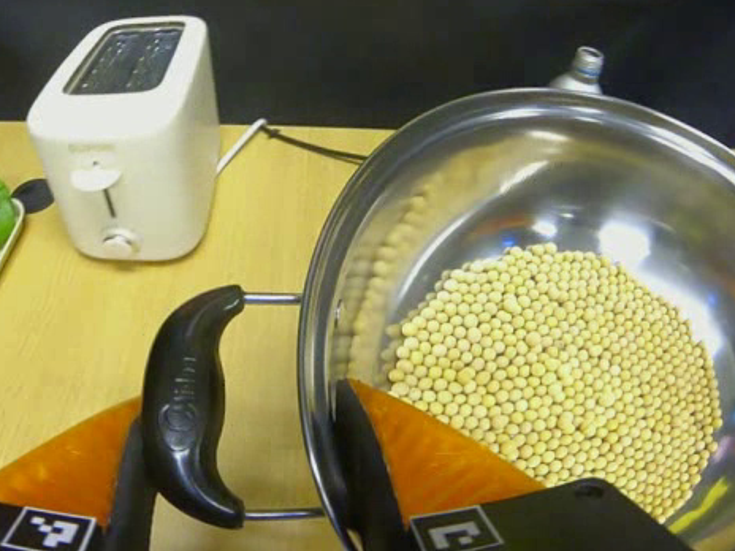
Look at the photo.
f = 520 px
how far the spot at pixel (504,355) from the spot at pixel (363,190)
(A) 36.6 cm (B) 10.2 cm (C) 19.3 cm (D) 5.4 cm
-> (B)
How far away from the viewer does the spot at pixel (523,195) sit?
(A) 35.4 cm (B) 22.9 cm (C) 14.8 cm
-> (B)
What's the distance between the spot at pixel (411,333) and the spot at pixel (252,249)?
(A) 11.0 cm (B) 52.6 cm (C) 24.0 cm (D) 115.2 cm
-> (C)
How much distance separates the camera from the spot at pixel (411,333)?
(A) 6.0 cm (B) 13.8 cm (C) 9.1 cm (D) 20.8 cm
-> (D)
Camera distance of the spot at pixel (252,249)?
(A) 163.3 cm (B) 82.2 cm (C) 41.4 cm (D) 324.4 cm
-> (C)
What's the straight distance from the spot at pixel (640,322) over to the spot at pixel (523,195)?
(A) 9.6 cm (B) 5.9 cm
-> (A)
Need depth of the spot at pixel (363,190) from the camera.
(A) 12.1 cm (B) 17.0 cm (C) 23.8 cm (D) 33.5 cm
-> (B)
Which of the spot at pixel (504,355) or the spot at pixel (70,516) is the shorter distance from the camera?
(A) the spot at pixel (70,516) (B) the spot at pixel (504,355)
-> (A)
